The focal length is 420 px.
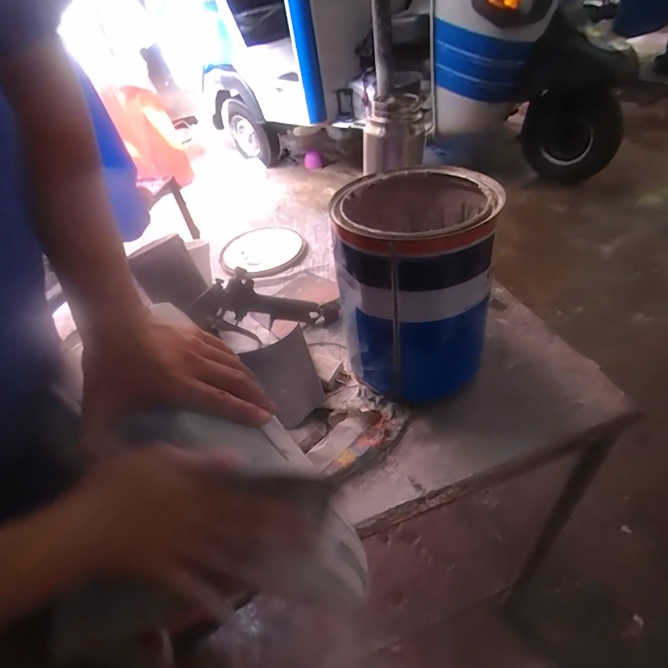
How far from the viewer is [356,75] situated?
7.581ft

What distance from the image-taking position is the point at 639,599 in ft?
2.977

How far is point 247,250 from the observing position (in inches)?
30.43

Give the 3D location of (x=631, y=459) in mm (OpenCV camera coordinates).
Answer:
(796, 335, 1135)

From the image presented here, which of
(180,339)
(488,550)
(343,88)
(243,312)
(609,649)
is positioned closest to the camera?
(180,339)

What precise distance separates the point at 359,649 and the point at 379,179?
0.958m

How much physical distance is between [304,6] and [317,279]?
6.526 ft

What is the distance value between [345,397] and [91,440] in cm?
25.9

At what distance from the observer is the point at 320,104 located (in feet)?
7.524

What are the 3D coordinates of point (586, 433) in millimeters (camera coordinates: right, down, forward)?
(255, 100, 427)

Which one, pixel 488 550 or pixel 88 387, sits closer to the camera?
pixel 88 387

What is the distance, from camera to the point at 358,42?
223.7cm

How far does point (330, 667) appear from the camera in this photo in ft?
2.900

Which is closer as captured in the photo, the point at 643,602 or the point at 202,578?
the point at 202,578

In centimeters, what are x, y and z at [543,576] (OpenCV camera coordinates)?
(47.9, 55.4, 96.8)

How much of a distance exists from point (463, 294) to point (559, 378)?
19.4cm

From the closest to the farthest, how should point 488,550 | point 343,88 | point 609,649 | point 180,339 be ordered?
1. point 180,339
2. point 609,649
3. point 488,550
4. point 343,88

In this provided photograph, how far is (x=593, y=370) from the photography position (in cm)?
49.0

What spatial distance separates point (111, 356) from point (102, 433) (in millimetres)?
65

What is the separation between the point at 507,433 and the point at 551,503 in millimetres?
744

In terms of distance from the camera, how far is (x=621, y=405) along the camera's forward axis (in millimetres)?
454

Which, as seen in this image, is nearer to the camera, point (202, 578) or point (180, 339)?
point (202, 578)

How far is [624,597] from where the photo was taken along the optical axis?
916 millimetres
